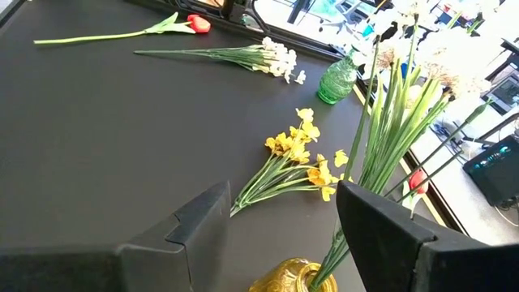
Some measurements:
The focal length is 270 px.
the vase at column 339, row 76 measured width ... 7.2cm
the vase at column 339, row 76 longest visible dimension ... 10.3cm
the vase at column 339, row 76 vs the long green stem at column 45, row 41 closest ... The long green stem
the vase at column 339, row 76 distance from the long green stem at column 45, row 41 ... 52.8cm
